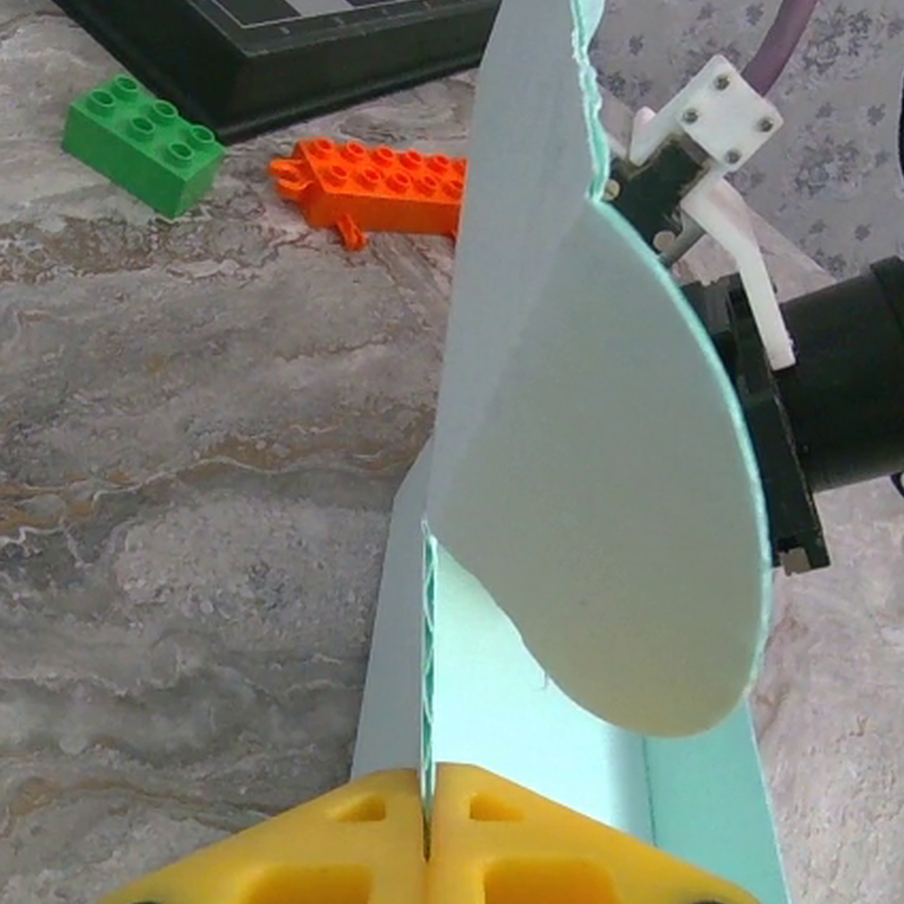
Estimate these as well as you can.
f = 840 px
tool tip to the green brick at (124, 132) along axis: 25.7 cm
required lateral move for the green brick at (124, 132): left
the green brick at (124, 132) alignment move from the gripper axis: 10.7 cm left, 6.5 cm up
